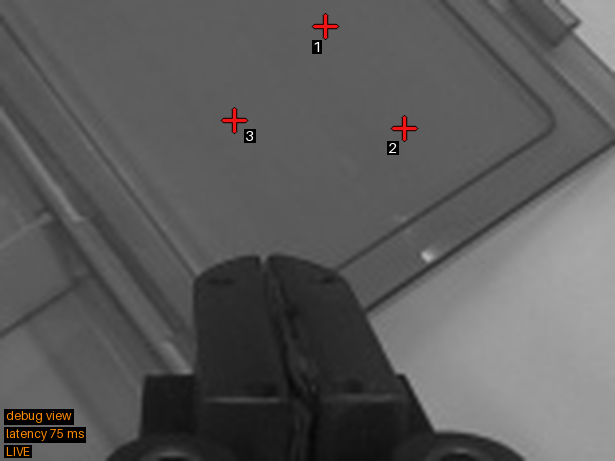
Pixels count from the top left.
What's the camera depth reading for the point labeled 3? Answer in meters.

0.226 m.

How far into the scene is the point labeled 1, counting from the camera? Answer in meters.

0.240 m.

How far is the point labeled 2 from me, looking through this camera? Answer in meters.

0.232 m.

